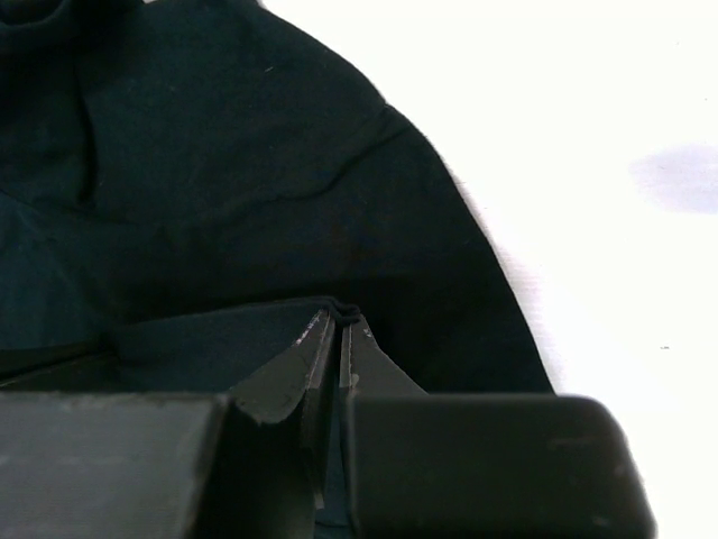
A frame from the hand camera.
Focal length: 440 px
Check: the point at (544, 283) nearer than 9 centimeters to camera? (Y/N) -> N
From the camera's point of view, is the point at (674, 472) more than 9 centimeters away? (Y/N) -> Y
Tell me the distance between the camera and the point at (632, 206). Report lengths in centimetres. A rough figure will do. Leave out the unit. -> 18
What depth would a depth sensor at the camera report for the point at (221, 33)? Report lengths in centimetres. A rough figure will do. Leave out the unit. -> 18
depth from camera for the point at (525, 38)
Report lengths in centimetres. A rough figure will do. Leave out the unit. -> 17
